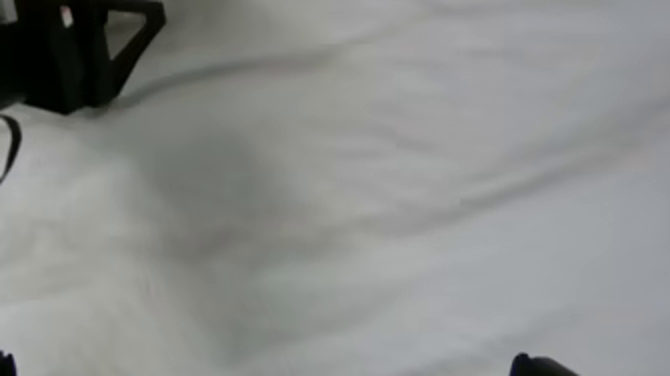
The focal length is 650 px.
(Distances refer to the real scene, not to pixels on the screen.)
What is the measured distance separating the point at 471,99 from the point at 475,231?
7.7cm

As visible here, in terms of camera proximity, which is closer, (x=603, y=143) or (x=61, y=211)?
(x=603, y=143)

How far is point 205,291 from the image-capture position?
1.394 feet

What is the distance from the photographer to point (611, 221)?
366mm

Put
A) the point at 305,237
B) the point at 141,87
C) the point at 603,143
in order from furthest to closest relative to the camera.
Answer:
the point at 141,87 > the point at 305,237 > the point at 603,143

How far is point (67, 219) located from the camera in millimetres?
459

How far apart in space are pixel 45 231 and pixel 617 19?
402mm

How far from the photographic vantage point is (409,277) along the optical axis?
392 mm

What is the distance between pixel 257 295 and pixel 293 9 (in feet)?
0.62

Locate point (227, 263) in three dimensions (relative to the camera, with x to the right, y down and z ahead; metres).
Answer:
(-0.071, 0.049, 0.423)

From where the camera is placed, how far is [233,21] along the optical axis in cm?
43.6

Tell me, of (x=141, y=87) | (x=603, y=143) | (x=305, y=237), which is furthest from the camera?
(x=141, y=87)

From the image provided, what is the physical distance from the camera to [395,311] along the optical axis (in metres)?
0.39

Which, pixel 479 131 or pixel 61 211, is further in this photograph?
pixel 61 211

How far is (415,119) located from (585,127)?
9.3 centimetres

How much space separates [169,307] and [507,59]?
10.45 inches

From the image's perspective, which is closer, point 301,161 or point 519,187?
point 519,187

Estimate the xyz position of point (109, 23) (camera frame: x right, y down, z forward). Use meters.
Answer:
(-0.133, -0.097, 0.365)

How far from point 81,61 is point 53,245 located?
17.3cm

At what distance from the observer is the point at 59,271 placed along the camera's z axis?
0.46 meters

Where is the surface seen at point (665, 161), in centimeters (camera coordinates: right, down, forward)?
(17.3, -1.5, 36.2)

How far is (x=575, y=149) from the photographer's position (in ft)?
1.23

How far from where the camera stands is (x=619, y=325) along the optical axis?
36.2 cm
